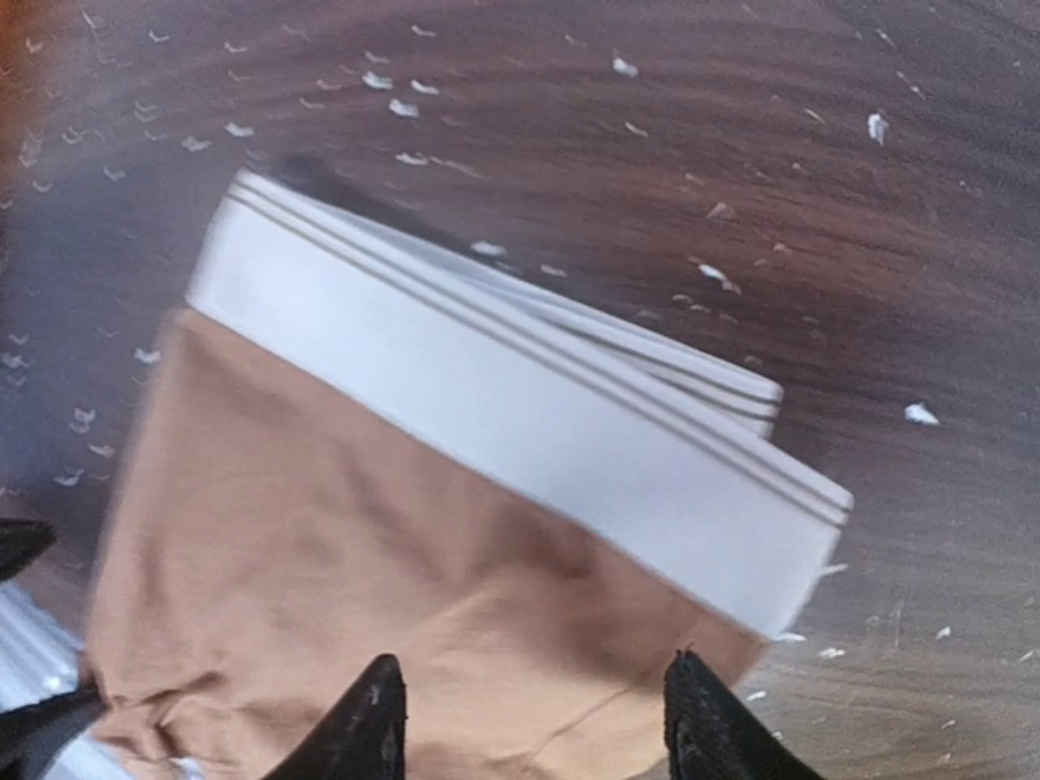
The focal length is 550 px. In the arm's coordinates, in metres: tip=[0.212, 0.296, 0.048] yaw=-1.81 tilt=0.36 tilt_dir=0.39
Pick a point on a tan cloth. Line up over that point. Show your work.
Tan cloth: pixel (294, 540)
Going straight down, the gripper lands at: (561, 609)
Gap right in the image ≈ -0.068 m
Gap up in the image ≈ 0.012 m
Image right, in the arm's axes = (cos(yaw), sin(yaw)) = (cos(-1.81), sin(-1.81)) = (-0.237, -0.972)
Image up, in the arm's axes = (-sin(yaw), cos(yaw)) = (0.972, -0.237)
Move = gap right * image right + gap up * image up = -0.068 * (-0.237, -0.972) + 0.012 * (0.972, -0.237) = (0.028, 0.063) m
Goal = tip + move = (0.212, 0.296) + (0.028, 0.063) = (0.240, 0.359) m
Length of the move = sqrt(0.028^2 + 0.063^2) = 0.069 m
Lined up already (within 0.02 m)? 0.069 >= 0.02, so no
